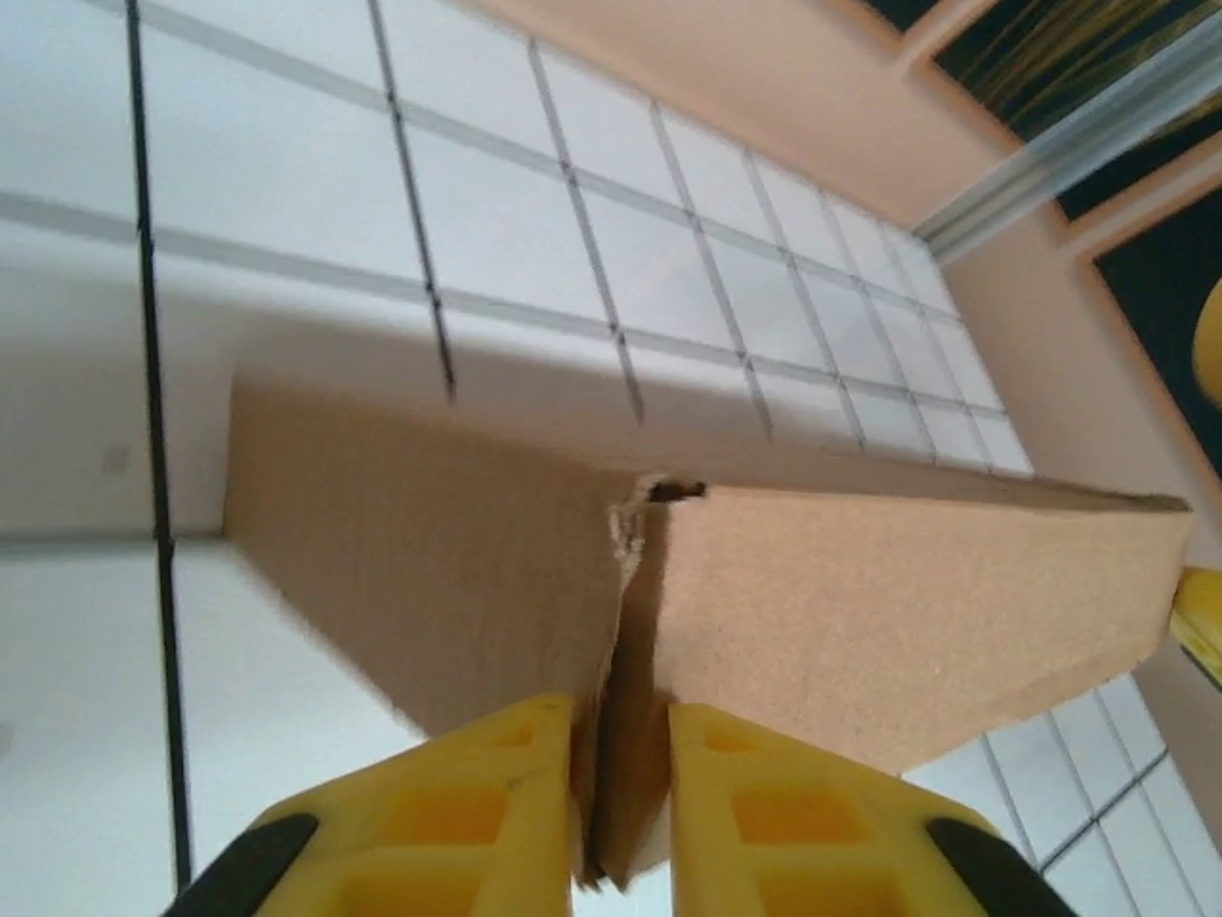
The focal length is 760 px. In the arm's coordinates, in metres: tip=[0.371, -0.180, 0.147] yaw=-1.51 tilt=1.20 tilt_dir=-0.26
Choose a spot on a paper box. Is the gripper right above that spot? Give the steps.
Paper box: at (898, 595)
Where the gripper would land: (618, 737)
Gap right in the image ≈ 0.051 m
Gap up in the image ≈ 0.030 m
Image right, in the arm's axes = (cos(yaw), sin(yaw)) = (cos(-1.51), sin(-1.51)) = (0.061, -0.998)
Image up, in the arm's axes = (-sin(yaw), cos(yaw)) = (0.998, 0.061)
Move = gap right × image right + gap up × image up = 0.051 × (0.061, -0.998) + 0.030 × (0.998, 0.061) = (0.033, -0.049) m
Goal = tip + move = (0.371, -0.180) + (0.033, -0.049) = (0.404, -0.229) m
Distance to move = √(0.033² + (-0.049)²) = 0.059 m
Lined up (within 0.02 m)? 0.059 ≥ 0.02, so no
